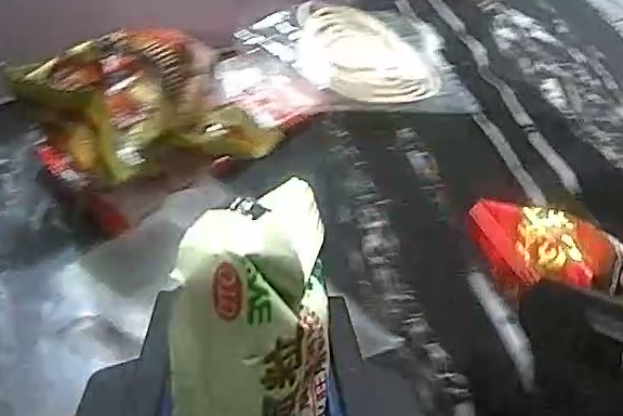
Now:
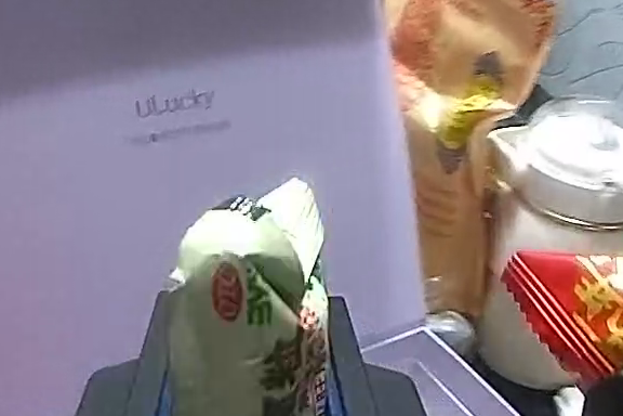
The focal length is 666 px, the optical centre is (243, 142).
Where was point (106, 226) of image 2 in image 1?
out of view
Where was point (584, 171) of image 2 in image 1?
out of view
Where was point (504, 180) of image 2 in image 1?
out of view
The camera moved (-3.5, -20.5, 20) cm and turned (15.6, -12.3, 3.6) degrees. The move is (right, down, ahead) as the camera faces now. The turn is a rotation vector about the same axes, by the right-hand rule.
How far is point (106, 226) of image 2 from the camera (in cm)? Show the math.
In image 1: out of view, so can't triangulate
Estimated depth ≈ 26.8 cm
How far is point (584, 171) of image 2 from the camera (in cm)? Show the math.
In image 1: out of view, so can't triangulate
Estimated depth ≈ 29.2 cm
